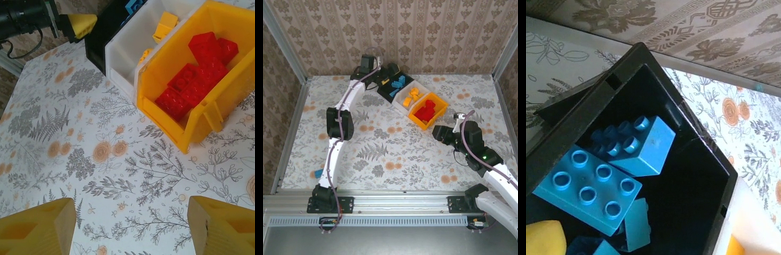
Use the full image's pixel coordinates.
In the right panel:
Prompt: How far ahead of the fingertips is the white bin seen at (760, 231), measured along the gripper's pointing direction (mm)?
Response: 112 millimeters

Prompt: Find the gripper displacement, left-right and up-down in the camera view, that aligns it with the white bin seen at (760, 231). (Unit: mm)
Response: right 56 millimeters, then down 117 millimeters

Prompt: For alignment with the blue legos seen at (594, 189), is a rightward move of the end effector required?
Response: nope

